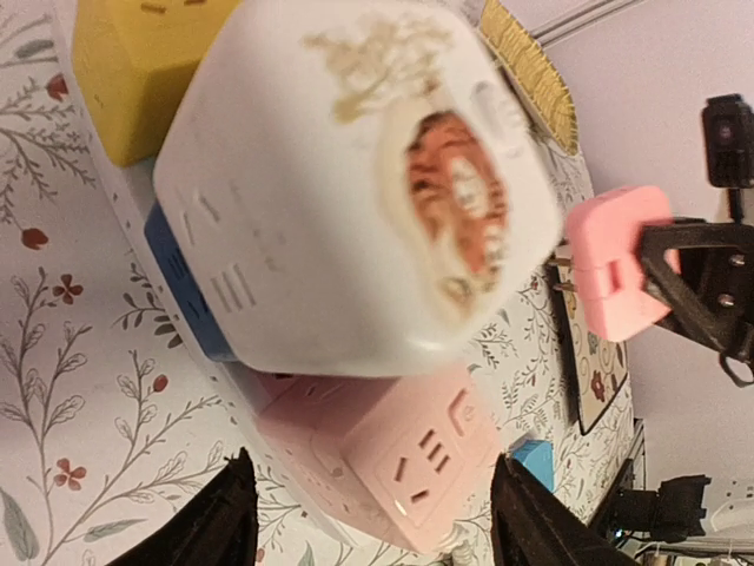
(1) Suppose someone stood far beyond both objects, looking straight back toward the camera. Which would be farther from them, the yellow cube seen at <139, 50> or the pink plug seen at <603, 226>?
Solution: The yellow cube.
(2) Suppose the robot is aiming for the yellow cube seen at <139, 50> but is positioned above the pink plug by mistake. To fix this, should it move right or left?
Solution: Left.
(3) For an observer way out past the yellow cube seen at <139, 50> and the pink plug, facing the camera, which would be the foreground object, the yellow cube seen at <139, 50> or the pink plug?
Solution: The pink plug.
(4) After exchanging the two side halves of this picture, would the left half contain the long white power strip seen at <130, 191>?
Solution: No.
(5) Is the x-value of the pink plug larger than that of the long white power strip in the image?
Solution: Yes.
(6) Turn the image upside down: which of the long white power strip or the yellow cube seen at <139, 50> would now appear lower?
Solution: The yellow cube.
